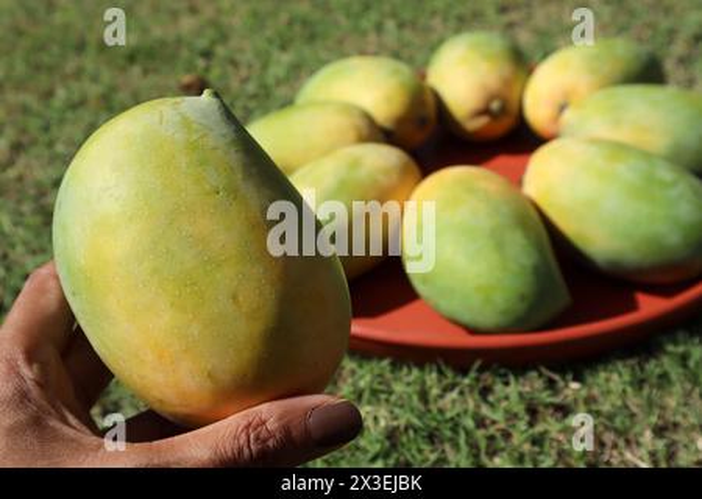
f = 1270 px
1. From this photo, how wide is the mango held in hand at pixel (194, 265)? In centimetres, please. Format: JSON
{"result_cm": 7.7}
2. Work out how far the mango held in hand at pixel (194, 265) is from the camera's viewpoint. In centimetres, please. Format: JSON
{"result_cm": 38.4}
